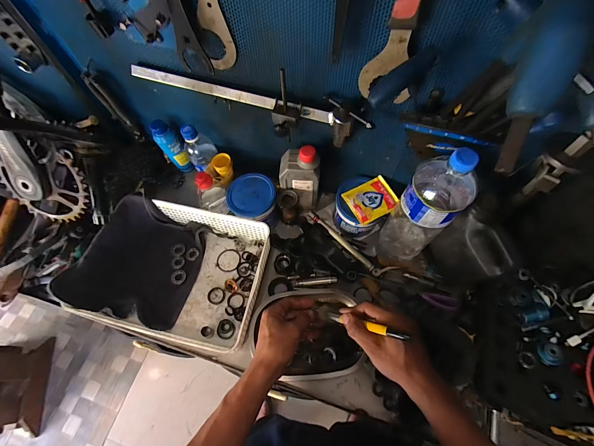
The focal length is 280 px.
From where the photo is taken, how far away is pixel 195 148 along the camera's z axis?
0.618 m

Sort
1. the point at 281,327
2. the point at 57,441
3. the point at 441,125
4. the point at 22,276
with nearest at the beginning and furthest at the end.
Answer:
the point at 441,125
the point at 281,327
the point at 22,276
the point at 57,441

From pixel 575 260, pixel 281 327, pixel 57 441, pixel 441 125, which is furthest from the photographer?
pixel 57 441

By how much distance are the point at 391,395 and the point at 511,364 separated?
7.97 inches

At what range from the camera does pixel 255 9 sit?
389 millimetres

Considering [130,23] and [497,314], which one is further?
[497,314]

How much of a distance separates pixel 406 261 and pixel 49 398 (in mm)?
1603

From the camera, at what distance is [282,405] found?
4.055 feet

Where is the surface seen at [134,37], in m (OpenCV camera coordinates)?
(-0.254, -0.291, 0.446)

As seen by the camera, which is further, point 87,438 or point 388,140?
point 87,438

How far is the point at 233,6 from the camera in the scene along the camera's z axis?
0.386 meters

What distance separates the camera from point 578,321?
493mm

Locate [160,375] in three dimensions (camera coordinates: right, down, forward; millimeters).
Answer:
(-622, 694, 1291)

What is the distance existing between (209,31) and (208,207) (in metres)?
0.313

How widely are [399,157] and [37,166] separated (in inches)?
22.13

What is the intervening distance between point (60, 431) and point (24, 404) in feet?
0.601

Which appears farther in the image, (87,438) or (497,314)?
(87,438)

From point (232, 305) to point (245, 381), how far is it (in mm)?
196

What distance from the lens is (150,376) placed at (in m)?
1.292

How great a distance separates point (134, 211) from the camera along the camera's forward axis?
0.616 metres

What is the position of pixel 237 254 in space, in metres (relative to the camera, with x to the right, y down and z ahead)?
(-0.132, 0.069, 0.627)

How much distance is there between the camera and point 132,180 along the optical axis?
2.228ft

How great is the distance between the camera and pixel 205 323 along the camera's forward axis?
0.556 meters
